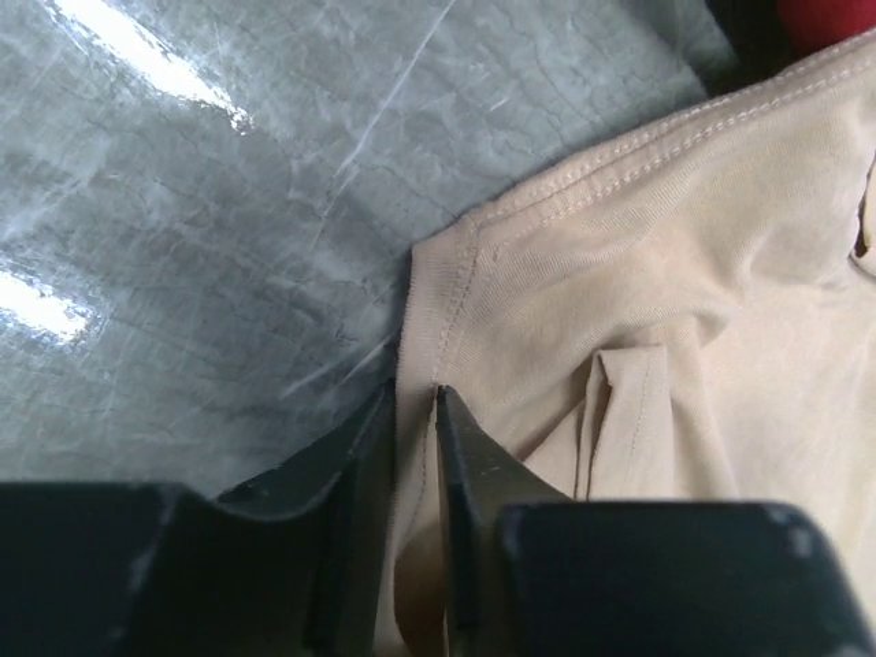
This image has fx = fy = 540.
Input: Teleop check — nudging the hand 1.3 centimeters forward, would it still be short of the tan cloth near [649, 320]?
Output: yes
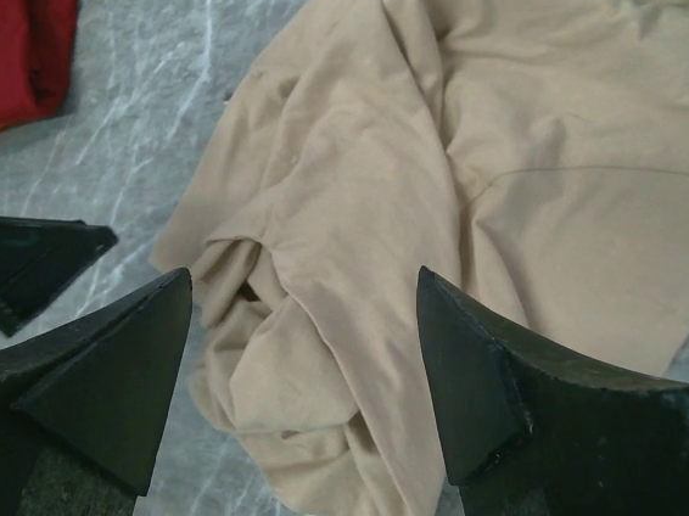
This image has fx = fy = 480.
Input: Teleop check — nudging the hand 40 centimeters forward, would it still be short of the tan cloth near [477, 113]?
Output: no
